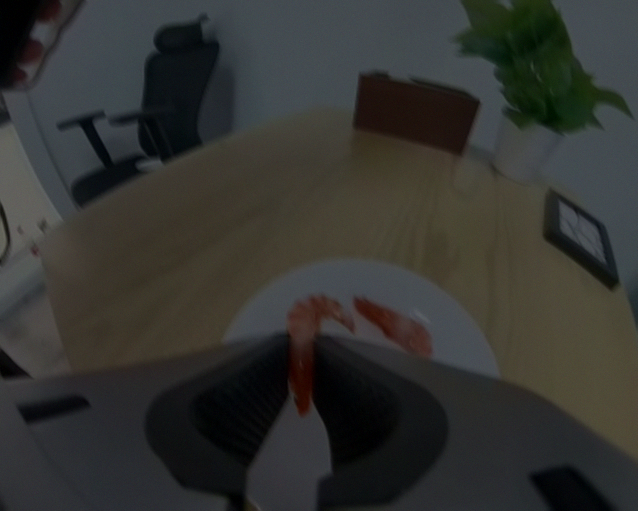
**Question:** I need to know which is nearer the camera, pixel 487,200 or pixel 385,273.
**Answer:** pixel 385,273

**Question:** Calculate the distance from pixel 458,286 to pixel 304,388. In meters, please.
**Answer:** 0.133

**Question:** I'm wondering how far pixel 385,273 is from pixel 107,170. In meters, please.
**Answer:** 1.407

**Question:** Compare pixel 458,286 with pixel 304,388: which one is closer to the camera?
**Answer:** pixel 304,388

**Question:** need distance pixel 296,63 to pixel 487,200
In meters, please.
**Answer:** 0.890

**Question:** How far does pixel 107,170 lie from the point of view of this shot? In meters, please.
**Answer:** 0.863

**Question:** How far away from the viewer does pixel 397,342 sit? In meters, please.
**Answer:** 0.129

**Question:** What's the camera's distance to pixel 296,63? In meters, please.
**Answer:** 0.721

